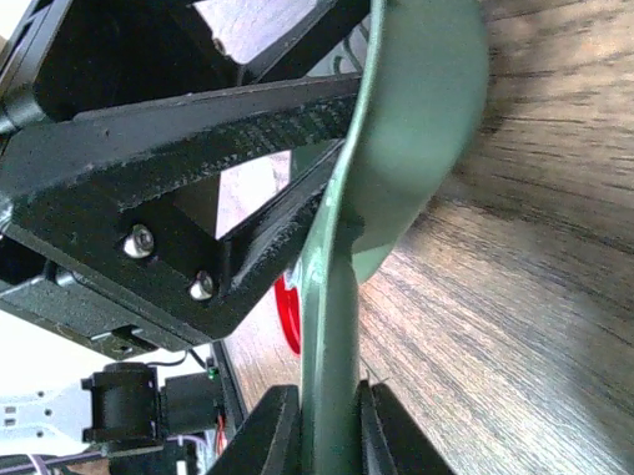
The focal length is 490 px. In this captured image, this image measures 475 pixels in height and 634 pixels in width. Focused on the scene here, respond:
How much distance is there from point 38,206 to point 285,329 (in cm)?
15.8

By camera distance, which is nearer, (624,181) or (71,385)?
(624,181)

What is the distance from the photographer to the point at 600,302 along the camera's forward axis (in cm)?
7.9

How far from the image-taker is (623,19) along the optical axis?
0.072m

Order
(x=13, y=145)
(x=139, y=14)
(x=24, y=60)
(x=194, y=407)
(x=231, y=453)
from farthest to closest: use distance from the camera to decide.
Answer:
(x=194, y=407)
(x=139, y=14)
(x=24, y=60)
(x=13, y=145)
(x=231, y=453)

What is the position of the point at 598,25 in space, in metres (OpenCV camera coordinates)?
(0.045, -0.034, 0.076)

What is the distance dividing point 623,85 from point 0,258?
0.389 ft

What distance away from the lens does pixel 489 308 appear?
4.20 inches

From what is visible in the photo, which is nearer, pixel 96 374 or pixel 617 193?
pixel 617 193

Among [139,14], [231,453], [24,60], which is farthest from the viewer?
[139,14]

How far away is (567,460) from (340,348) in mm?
47

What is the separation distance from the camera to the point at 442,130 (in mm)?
91

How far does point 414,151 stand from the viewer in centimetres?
9.2

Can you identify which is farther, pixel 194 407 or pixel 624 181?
pixel 194 407

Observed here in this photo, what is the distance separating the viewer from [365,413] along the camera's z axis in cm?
8.0

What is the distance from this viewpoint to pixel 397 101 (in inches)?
3.39

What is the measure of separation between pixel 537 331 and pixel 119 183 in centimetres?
8.3

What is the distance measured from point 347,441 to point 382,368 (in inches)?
3.35

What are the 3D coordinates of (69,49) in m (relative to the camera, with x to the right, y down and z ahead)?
(-0.060, -0.045, 0.116)

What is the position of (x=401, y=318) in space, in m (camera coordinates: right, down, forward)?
(0.025, 0.024, 0.146)

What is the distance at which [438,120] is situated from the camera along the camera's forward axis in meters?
0.090

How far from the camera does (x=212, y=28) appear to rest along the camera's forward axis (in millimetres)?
480

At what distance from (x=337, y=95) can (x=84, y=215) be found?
0.052 metres
